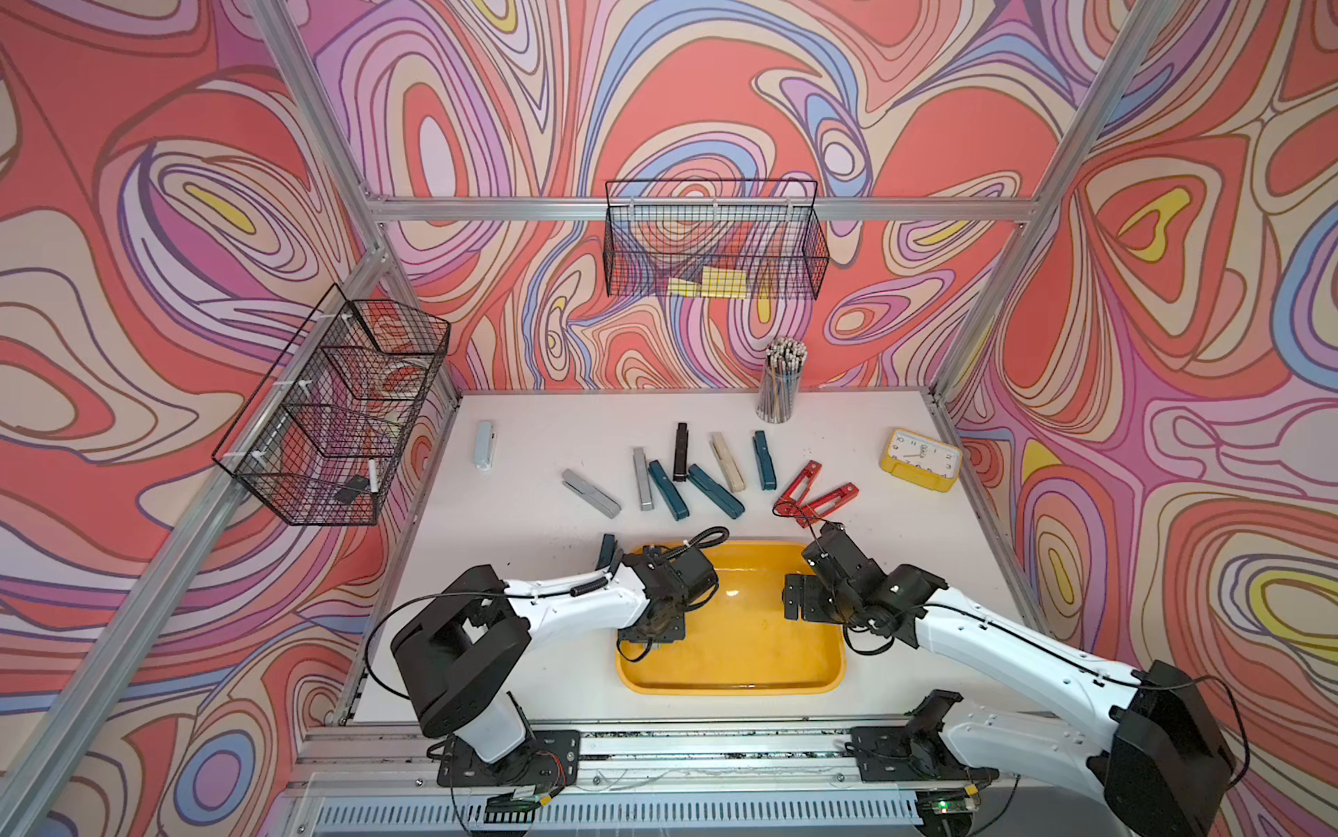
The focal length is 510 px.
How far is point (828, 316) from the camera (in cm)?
112.6
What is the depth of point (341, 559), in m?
0.863
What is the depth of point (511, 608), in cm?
47.1
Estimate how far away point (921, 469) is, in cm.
105.9
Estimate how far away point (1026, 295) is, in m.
0.986
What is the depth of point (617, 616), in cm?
57.5
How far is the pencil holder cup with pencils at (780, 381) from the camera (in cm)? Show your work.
Physical span ≈ 20.4 cm
Endpoints: (773, 425), (788, 337)
Span in the image = √((788 - 773)² + (425 - 337)²) = 89 px
Depth = focal length · physical span / span in the image = 510 · 20.4 / 89 = 116.9 cm
